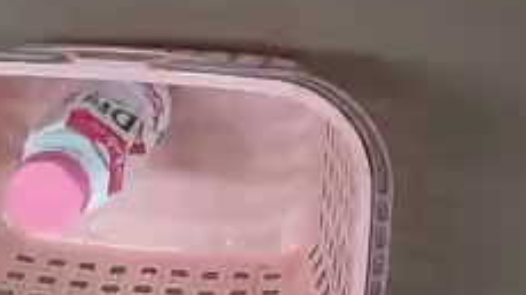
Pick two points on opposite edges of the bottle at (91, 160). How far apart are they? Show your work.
Actual size ~ 4.9 cm
Opposite edges: (58, 120), (116, 191)
Apparent size = sqrt((116 - 58)**2 + (191 - 120)**2) = 92 px
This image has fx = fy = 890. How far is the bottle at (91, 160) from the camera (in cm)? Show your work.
Distance = focal length * actual size / apparent size = 890 * 4.9 / 92 = 47.4 cm
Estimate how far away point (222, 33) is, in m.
0.626
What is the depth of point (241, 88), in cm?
46.6
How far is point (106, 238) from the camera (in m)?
0.652
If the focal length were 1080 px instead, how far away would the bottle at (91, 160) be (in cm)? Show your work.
Distance = focal length * actual size / apparent size = 1080 * 4.9 / 92 = 57.5 cm
